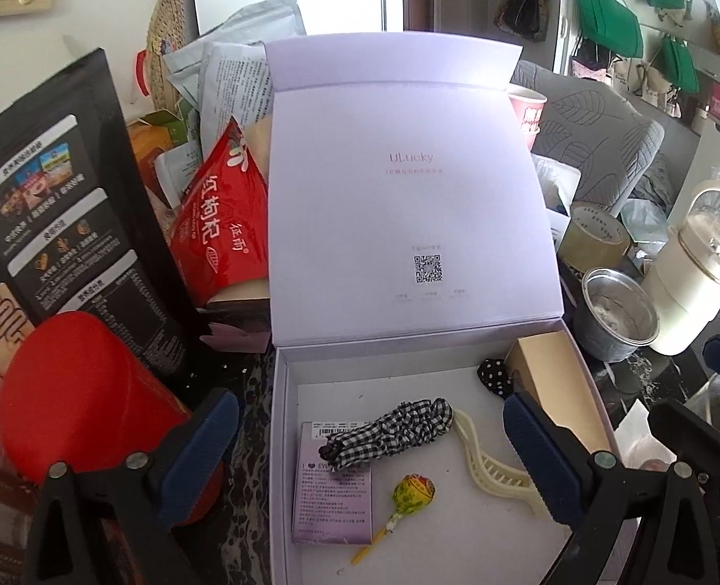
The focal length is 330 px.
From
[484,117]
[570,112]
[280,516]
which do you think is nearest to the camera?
[280,516]

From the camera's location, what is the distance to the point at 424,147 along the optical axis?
0.239 metres

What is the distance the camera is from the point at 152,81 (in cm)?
28.3

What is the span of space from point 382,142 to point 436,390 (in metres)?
0.204

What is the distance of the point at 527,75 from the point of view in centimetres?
54.7

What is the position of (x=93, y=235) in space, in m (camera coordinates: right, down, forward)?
(-0.169, -0.036, 0.152)

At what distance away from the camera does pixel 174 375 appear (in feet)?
0.794

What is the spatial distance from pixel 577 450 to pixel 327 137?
0.840ft

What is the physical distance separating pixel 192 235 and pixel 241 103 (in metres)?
0.170

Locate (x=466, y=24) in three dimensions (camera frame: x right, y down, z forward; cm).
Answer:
(95.2, -244.9, 208.3)

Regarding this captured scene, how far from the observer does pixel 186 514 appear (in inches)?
2.44

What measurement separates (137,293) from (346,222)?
0.526 feet

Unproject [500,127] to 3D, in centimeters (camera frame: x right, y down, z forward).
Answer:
(12.5, -14.9, 24.5)

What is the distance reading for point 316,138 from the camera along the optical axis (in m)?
0.239

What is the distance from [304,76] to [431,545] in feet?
1.246

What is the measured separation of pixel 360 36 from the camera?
0.204 m

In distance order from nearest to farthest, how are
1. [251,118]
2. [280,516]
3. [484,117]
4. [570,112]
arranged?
[280,516], [484,117], [251,118], [570,112]

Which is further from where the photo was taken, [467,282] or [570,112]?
[570,112]

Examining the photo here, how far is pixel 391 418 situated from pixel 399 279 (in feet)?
0.313

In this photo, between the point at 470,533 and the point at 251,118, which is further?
the point at 251,118

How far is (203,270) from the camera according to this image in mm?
236

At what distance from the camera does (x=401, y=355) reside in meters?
0.237

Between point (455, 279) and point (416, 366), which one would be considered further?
point (416, 366)
